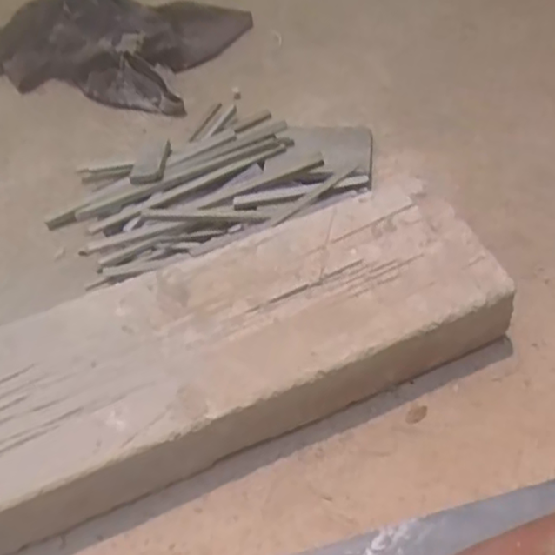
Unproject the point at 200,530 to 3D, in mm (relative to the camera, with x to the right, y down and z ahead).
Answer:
(-75, 246, 661)

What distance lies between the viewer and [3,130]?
44.05 inches

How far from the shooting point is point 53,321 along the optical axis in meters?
0.71

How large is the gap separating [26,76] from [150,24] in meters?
0.24

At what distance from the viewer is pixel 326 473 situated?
681mm

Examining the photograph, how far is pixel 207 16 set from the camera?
1246 mm

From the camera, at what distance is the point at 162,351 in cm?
67.5

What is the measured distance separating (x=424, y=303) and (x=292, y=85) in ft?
1.74

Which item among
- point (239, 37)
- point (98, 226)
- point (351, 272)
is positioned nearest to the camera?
point (351, 272)

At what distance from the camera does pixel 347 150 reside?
3.174 ft

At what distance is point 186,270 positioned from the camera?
734 mm

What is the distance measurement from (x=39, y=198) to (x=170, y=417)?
50.8cm

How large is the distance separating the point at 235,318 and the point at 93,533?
256 mm

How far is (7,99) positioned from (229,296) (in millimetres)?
718

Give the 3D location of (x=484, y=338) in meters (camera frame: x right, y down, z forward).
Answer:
(0.227, 0.067, 0.722)

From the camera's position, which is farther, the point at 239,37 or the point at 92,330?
the point at 239,37

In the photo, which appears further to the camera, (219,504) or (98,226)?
(98,226)

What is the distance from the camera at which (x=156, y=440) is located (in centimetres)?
62.1

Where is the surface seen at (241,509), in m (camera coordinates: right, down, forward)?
(-0.036, 0.231, 0.672)

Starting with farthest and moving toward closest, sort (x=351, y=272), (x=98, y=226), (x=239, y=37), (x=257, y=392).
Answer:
(x=239, y=37)
(x=98, y=226)
(x=351, y=272)
(x=257, y=392)

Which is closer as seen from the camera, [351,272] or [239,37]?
[351,272]

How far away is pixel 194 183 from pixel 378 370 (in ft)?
1.41

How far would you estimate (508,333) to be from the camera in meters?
0.76
